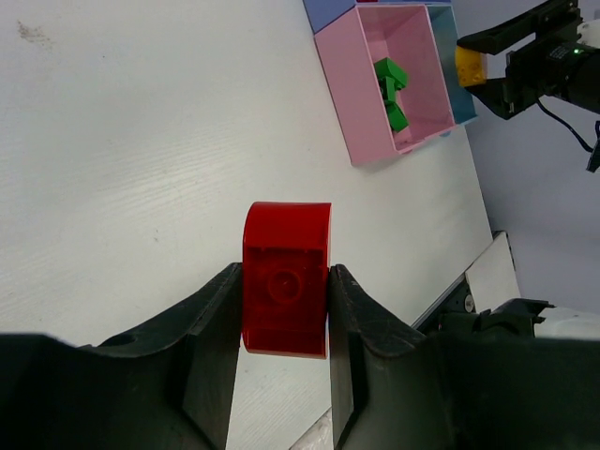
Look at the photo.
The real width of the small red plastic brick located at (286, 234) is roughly 29 mm.
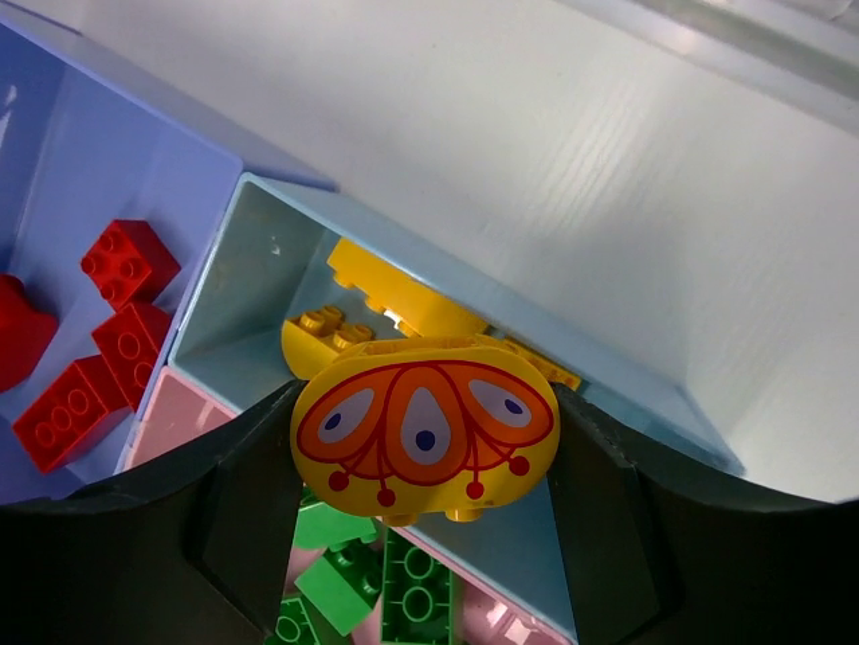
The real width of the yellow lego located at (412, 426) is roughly 39 mm.
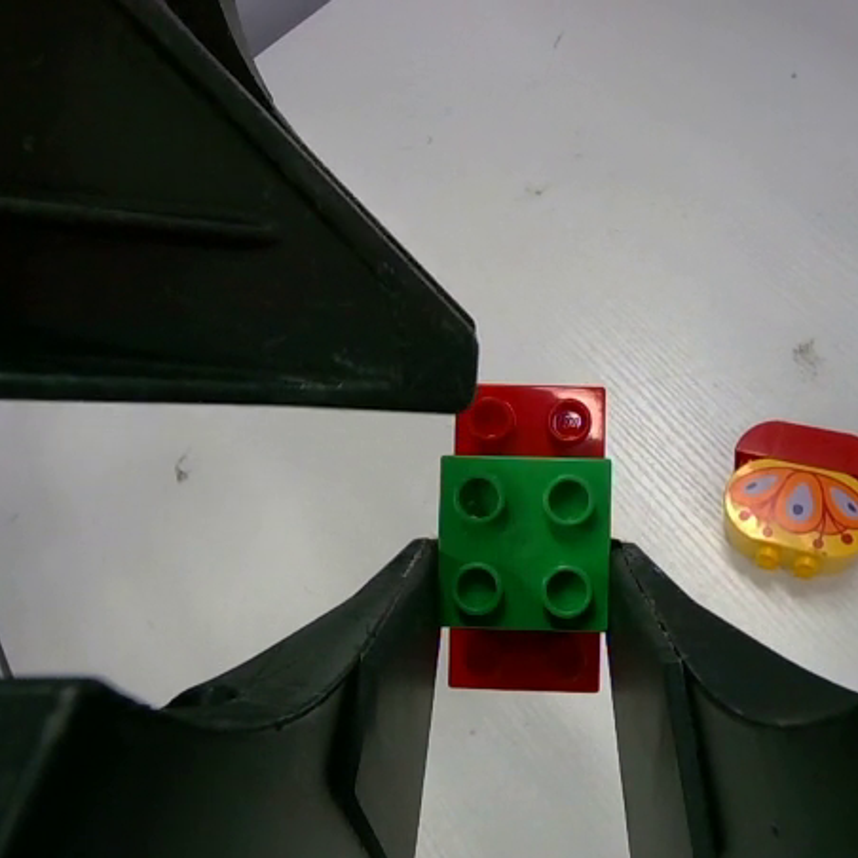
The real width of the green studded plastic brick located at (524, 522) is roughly 30 mm.
